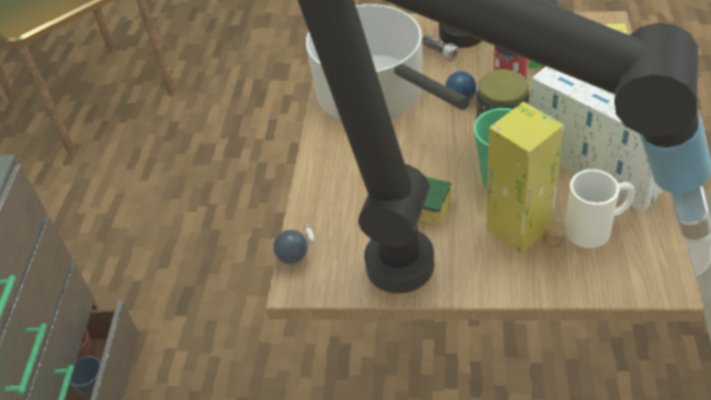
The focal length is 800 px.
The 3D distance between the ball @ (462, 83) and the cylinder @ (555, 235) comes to 1.1 ft.
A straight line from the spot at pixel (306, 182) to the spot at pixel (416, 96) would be 0.9 ft long.
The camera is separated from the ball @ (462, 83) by 4.5 ft.
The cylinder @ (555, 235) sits 3.8 ft from the camera.
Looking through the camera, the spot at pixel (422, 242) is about 3.8 ft away.
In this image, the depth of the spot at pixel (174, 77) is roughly 9.4 ft.
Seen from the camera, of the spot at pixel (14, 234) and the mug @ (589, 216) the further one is the spot at pixel (14, 234).
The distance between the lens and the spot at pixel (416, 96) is 4.6 ft.
